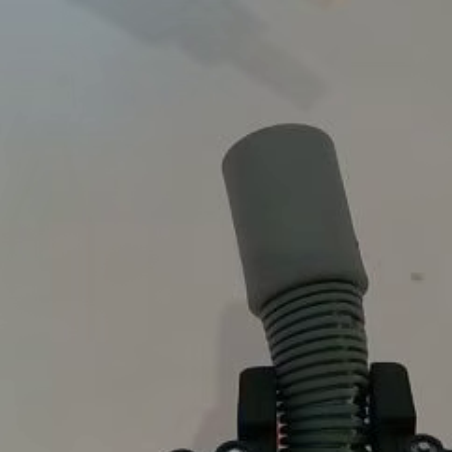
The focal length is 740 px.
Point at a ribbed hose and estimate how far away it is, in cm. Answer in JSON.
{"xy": [314, 322], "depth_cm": 16.7}
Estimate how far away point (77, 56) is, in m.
0.34
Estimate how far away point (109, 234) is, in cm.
30.2
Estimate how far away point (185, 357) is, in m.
0.28
